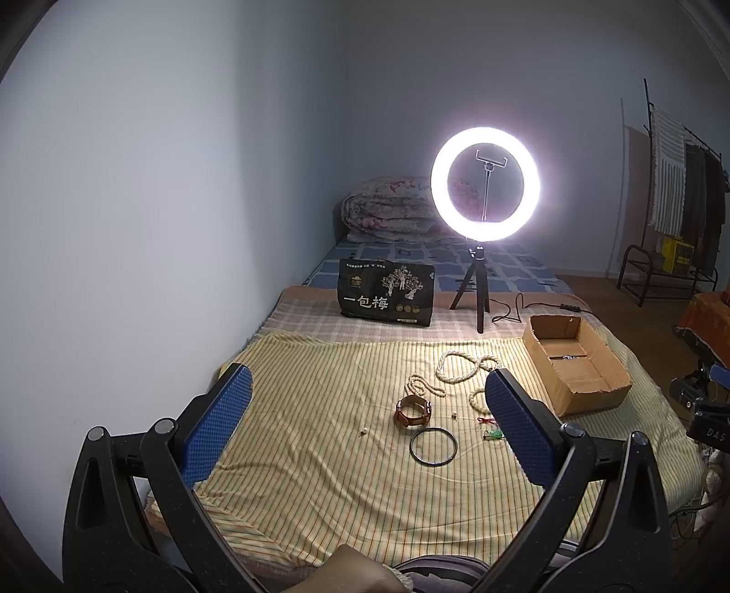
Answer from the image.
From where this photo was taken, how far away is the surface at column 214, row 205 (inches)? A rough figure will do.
19 inches from the camera.
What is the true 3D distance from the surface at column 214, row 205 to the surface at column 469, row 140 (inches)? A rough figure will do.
About 21 inches.
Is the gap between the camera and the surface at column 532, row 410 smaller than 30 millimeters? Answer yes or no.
no
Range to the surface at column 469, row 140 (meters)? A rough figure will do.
Depth: 0.50 meters.
